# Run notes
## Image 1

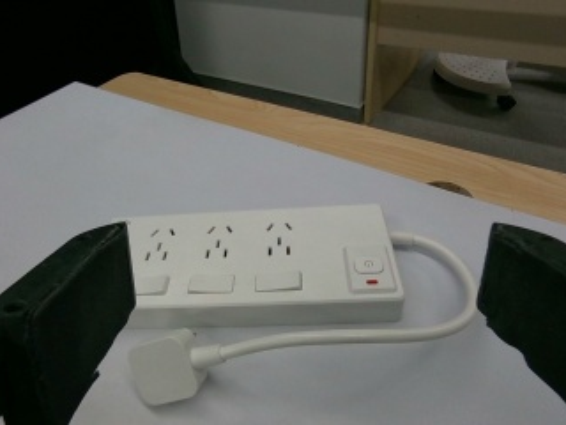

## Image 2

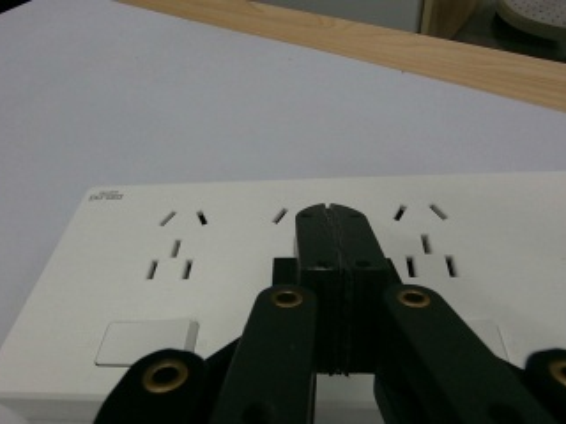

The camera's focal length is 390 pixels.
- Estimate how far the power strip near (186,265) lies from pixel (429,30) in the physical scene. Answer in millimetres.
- That's roughly 1353 mm.
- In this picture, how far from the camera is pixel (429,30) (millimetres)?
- About 1231 mm from the camera.
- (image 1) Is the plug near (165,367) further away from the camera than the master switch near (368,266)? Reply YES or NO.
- NO
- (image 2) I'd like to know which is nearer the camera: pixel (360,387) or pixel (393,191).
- Pixel (360,387) is closer.
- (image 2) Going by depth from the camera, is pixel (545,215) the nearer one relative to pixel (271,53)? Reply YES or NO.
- YES
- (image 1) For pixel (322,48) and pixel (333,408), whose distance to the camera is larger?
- I'd go with pixel (322,48).
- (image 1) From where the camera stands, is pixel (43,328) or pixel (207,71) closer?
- Pixel (43,328) is closer to the camera.
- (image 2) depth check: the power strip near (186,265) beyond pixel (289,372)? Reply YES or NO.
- YES
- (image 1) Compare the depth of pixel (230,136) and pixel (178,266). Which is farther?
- Pixel (230,136) is further.
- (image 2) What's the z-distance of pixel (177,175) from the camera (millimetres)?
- It's about 204 mm away.
